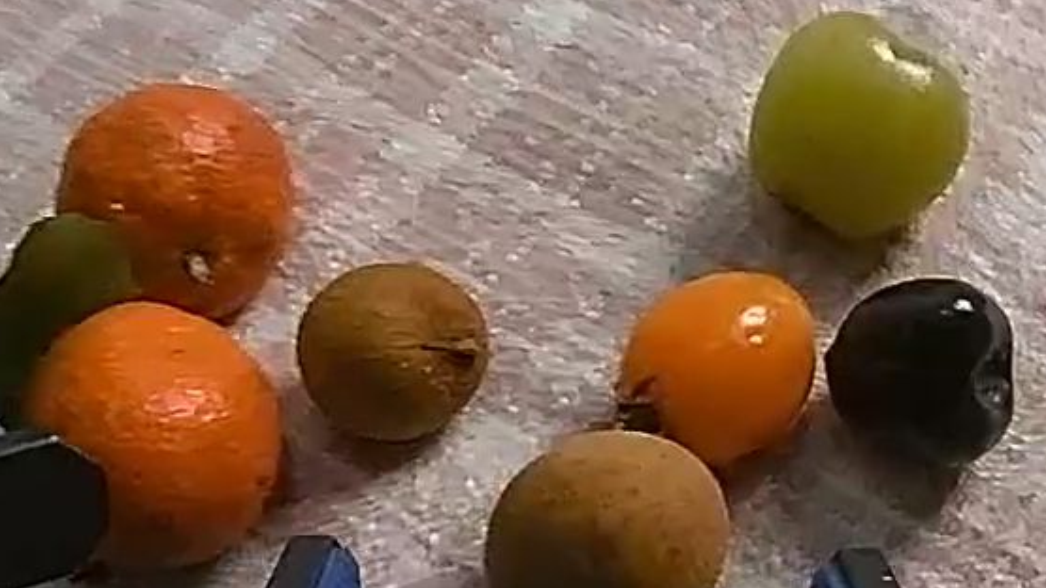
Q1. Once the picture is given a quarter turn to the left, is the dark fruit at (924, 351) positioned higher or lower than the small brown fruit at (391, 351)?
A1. Higher

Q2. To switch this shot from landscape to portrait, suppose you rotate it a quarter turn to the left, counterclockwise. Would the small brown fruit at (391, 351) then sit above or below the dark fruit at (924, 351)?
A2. Below

